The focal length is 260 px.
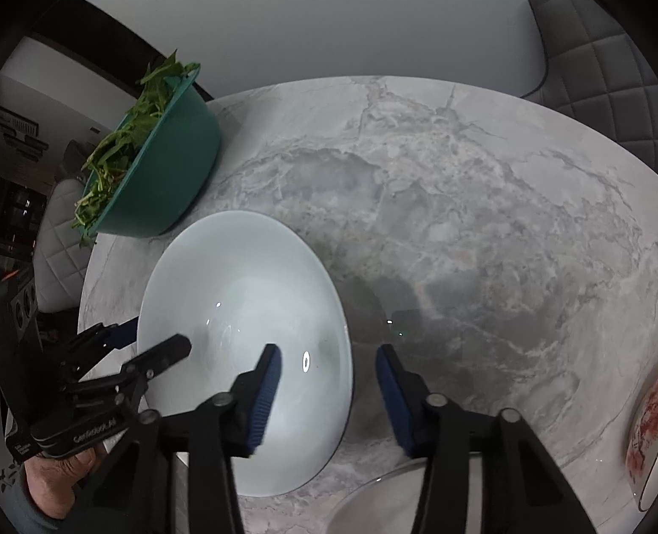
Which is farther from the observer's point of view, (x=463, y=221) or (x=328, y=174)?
(x=328, y=174)

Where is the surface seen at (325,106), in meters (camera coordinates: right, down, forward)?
(-0.002, -0.137, 0.191)

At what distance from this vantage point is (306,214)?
17.2 cm

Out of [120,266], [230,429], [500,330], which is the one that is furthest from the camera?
[120,266]

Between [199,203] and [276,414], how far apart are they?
193 millimetres

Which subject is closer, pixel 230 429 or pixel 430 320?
pixel 230 429

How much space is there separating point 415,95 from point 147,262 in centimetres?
30.5

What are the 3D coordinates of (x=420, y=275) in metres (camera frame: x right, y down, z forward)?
(0.050, 0.004, 0.137)

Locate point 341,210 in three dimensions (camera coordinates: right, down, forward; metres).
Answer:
(0.008, -0.036, 0.163)

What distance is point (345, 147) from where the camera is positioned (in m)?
0.173

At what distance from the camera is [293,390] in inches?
5.58

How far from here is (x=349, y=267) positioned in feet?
0.502

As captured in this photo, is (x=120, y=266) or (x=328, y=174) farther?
(x=120, y=266)

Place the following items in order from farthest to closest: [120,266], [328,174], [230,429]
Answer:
[120,266] → [328,174] → [230,429]

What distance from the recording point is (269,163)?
196 mm

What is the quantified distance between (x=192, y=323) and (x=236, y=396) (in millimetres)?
113

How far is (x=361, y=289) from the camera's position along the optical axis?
147 millimetres

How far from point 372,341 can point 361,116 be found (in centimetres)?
16.2

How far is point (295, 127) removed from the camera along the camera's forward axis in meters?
0.197

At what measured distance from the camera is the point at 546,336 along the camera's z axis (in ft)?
0.334

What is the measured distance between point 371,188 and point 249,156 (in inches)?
4.66

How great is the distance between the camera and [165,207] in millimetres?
192

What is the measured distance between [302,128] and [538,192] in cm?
18.2
